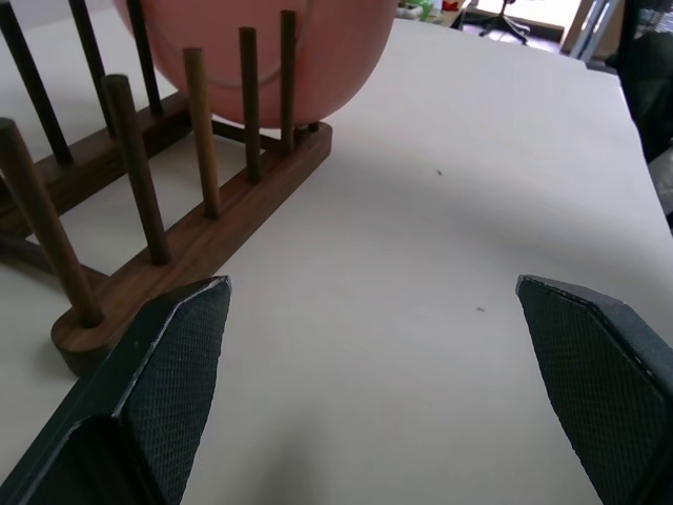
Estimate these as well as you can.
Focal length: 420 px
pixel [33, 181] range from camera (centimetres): 11
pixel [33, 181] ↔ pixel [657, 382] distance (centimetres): 15
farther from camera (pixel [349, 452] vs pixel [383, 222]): pixel [383, 222]
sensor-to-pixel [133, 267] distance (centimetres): 17
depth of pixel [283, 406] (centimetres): 15
